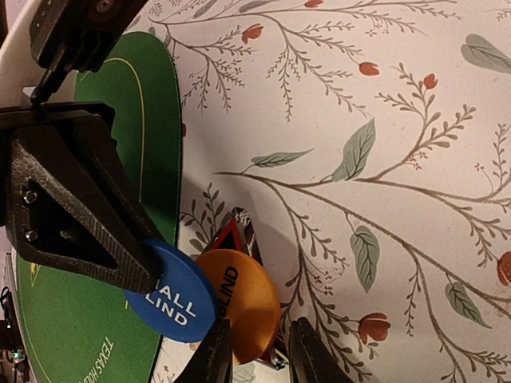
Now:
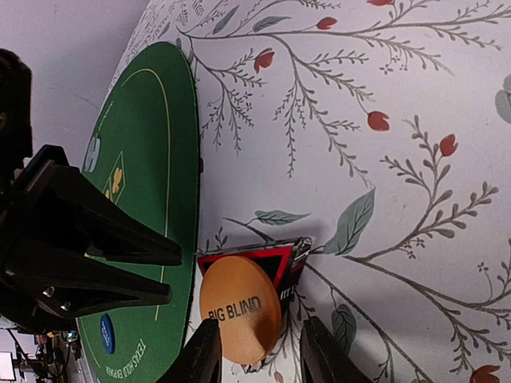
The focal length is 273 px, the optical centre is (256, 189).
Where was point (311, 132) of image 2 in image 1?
[307, 82]
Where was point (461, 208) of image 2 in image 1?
[450, 124]
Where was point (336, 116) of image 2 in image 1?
[330, 68]
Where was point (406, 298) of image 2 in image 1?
[421, 205]
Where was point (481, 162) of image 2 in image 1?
[458, 91]
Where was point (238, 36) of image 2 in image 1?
[222, 17]
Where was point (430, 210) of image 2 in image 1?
[425, 128]
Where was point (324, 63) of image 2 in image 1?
[314, 31]
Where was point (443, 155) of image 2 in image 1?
[427, 88]
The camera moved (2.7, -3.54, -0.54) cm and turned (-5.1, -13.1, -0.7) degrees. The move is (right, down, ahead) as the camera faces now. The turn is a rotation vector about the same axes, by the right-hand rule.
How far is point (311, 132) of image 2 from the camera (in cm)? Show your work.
In image 1: (307, 82)
Lens distortion: too large to triangulate
Estimated depth ~ 11.1 cm
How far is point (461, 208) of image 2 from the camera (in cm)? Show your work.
In image 1: (450, 124)
Lens distortion: too large to triangulate
Estimated depth ~ 6.7 cm
